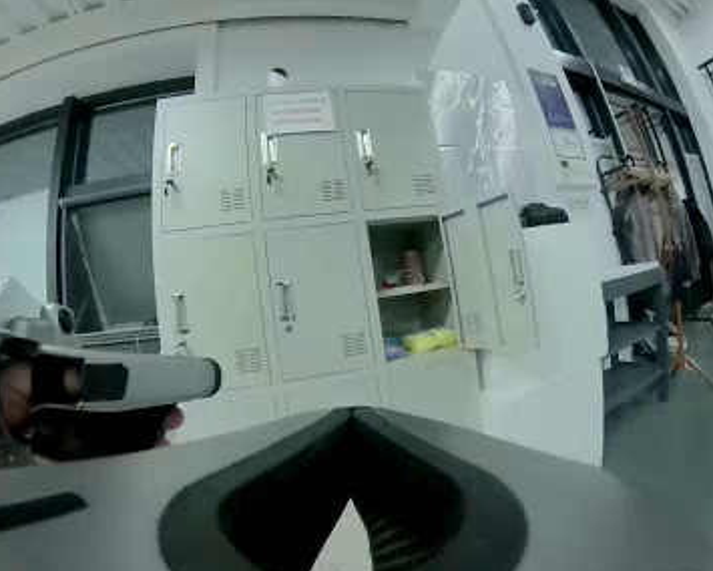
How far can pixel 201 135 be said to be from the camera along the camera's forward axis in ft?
2.62

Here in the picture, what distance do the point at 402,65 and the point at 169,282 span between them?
5.222ft

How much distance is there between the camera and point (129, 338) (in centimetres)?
127.2

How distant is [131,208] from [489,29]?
8.509 ft

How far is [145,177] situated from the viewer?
1435 millimetres

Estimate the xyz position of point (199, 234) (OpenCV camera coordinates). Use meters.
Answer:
(-0.439, -0.139, 0.787)

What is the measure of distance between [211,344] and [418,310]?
827mm

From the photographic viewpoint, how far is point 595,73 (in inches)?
83.12

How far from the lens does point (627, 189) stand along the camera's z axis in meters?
1.81

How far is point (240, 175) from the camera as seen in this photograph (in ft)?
2.68

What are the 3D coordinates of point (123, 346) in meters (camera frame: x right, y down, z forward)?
(-1.135, 0.314, 1.267)

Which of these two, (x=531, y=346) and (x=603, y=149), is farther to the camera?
(x=603, y=149)

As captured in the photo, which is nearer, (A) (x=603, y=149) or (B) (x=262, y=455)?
(B) (x=262, y=455)

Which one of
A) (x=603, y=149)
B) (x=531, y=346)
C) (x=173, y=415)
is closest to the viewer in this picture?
(x=173, y=415)

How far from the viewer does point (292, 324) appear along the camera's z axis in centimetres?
82.2

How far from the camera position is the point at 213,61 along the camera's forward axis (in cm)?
123.1

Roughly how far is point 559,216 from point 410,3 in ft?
4.98

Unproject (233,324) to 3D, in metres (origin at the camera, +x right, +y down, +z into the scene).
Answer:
(-0.332, 0.109, 0.791)

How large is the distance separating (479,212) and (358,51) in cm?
127.2

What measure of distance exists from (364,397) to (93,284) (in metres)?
1.68

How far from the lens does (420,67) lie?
4.769 ft

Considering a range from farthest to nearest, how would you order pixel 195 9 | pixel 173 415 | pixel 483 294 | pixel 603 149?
pixel 603 149 → pixel 195 9 → pixel 483 294 → pixel 173 415

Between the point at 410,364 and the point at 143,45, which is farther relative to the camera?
the point at 143,45
